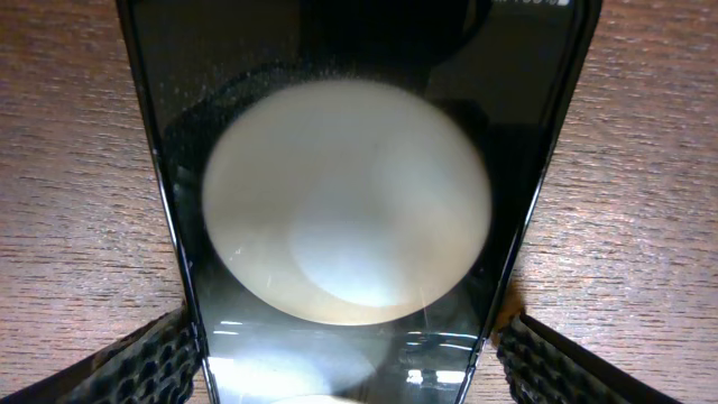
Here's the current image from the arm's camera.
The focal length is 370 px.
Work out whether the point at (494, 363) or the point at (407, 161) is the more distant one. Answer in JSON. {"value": "point at (494, 363)"}
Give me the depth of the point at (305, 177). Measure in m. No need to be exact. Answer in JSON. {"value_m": 0.07}
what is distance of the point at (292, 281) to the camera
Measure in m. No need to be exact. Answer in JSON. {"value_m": 0.08}
